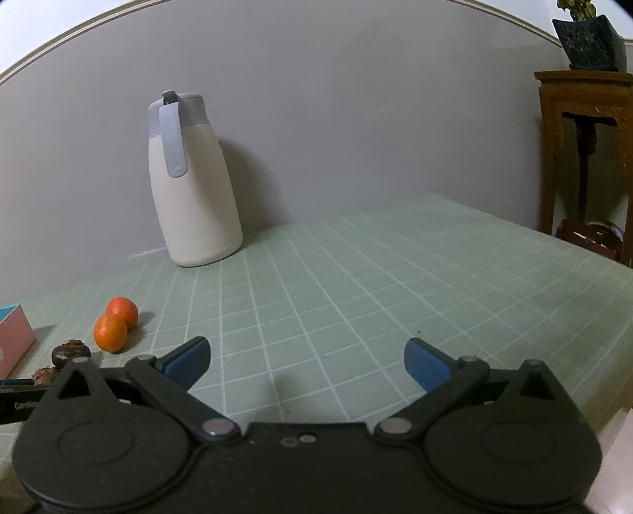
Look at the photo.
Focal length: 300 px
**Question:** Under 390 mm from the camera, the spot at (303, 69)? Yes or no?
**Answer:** no

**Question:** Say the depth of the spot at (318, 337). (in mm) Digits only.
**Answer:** 249

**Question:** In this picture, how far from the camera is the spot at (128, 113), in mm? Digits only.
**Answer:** 457

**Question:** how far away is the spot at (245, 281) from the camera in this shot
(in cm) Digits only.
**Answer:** 37.9

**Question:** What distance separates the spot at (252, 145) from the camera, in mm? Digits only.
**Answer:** 545

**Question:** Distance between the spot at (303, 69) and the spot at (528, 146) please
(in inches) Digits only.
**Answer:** 27.9

